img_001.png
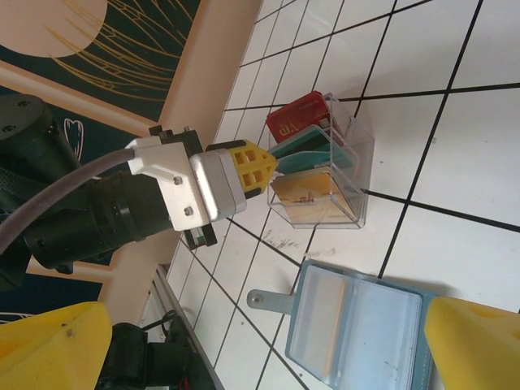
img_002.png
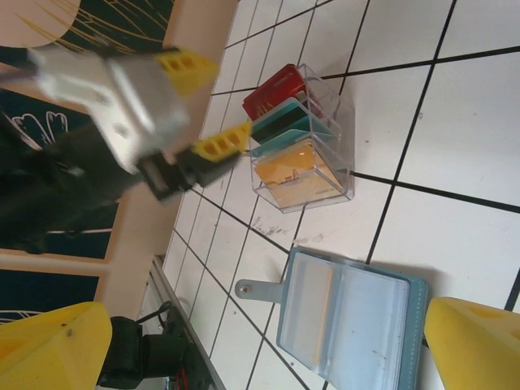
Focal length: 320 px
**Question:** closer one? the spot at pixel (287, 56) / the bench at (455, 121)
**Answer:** bench at (455, 121)

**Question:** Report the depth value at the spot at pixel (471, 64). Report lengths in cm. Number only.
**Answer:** 22.5

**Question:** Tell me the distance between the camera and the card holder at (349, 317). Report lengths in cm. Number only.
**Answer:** 25.3

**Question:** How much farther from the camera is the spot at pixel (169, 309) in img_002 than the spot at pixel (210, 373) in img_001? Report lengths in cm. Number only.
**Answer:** 13.4

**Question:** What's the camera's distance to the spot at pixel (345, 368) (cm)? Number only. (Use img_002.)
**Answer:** 24.7

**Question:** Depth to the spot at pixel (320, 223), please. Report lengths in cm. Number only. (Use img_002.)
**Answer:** 32.2

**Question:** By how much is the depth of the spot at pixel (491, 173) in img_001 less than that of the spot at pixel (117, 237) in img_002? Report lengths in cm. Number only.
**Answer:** 50.4

